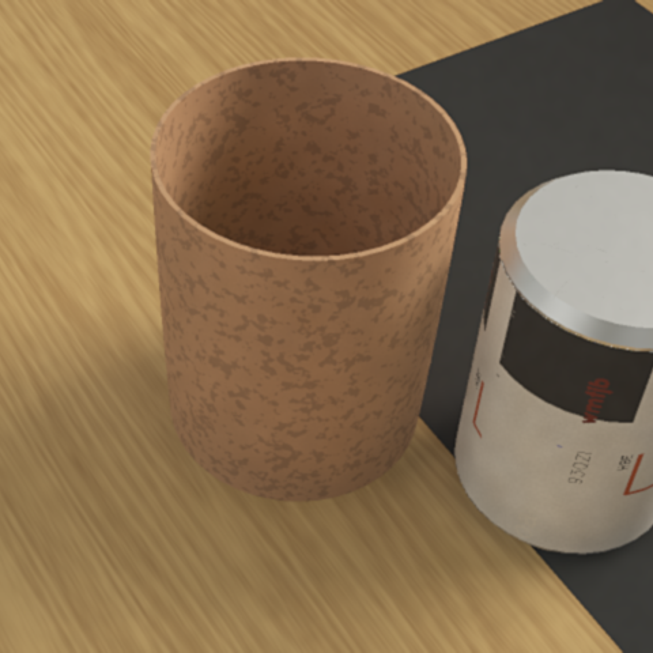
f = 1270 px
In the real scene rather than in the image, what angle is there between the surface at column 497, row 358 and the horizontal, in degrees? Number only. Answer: 90
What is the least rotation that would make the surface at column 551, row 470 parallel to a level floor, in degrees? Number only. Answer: 90
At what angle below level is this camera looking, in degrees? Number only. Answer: 47
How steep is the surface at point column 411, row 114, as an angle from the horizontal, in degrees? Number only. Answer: 90
